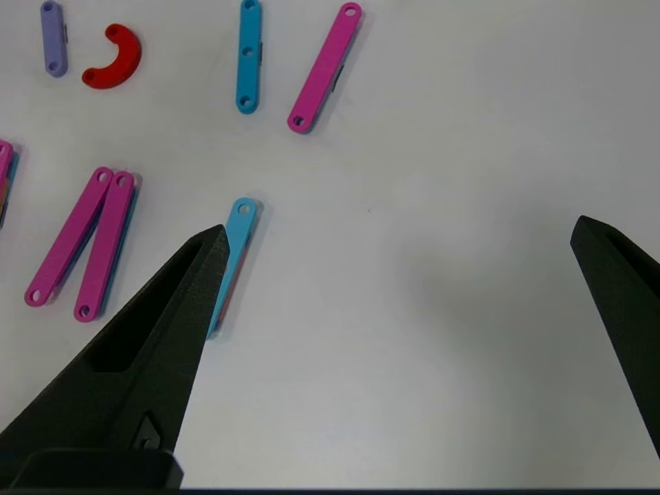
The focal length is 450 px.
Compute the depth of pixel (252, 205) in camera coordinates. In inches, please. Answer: roughly 14.3 in
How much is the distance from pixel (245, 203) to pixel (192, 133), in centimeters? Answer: roughly 9.6 cm
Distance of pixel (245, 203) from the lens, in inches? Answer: roughly 14.4 in
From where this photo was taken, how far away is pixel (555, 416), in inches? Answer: roughly 11.4 in
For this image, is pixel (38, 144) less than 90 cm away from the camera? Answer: yes
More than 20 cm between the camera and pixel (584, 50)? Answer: yes
